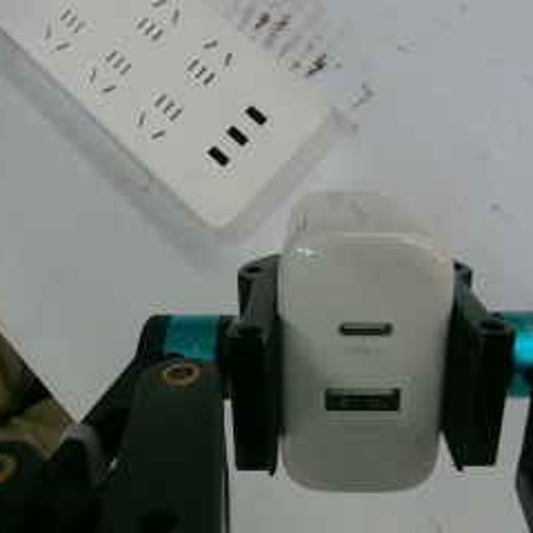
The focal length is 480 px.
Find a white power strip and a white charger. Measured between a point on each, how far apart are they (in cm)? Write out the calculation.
White power strip: at (216, 116), depth ≈ 24.7 cm
White charger: at (367, 267), depth ≈ 8.2 cm
Difference across the image ≈ 9.4 cm
Depth difference = 24.7 - 8.2 = 16.5 cm
Straight-line distance = √(difference across the image² + depth difference²) = √(9.4² + 16.5²) = 19.0 cm
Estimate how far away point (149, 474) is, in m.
0.052
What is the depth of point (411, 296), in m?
0.084
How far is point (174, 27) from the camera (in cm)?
26.0
